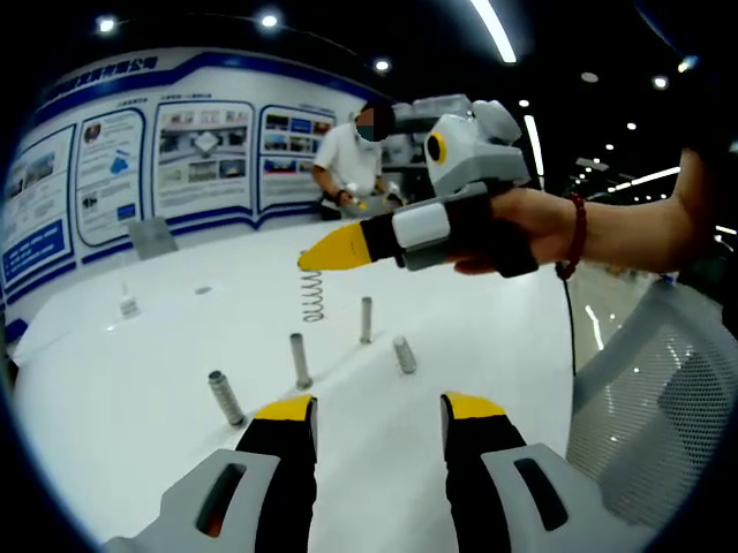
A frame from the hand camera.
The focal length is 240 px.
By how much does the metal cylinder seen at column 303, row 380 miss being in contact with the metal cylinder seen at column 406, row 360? around 3.6 in
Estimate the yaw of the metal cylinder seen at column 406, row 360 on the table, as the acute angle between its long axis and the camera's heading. around 12°
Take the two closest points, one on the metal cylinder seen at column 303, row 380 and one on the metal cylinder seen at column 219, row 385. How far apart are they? around 2.5 in
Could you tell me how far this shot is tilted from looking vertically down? around 70°
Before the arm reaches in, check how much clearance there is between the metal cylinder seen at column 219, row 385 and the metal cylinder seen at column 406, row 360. around 6.4 in
